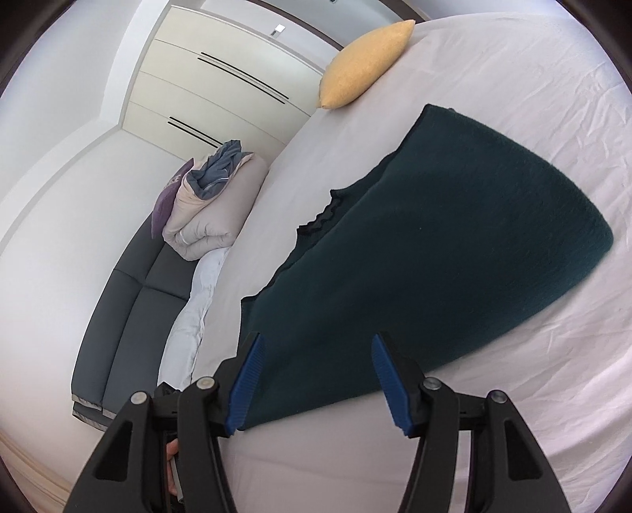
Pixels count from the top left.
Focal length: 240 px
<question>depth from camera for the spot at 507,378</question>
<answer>Relative to the camera, the spot at 507,378 sits at a depth of 9.7 centimeters.</answer>
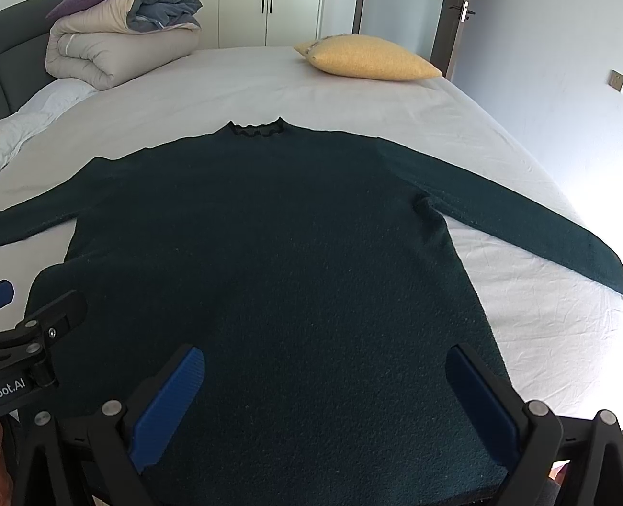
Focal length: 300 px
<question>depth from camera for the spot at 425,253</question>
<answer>Relative to the camera, the spot at 425,253 sits at a depth of 30.9 centimeters.</answer>
